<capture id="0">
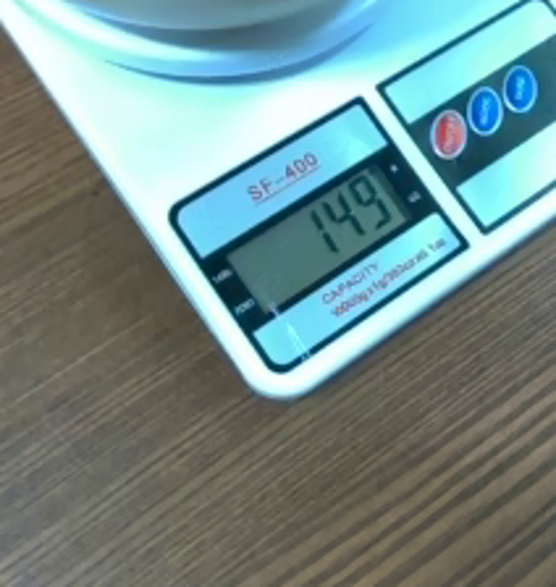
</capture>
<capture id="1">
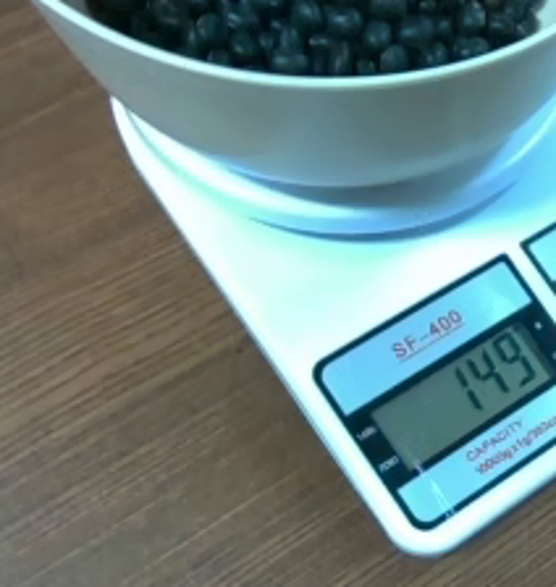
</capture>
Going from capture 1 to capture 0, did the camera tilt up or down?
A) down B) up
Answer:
A) down
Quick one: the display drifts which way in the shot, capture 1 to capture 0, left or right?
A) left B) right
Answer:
A) left
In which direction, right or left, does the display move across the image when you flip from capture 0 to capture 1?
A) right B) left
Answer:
A) right
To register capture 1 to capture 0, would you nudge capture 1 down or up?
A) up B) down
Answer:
A) up
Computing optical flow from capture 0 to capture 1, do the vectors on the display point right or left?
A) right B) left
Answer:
A) right
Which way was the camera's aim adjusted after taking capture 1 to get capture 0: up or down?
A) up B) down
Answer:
B) down
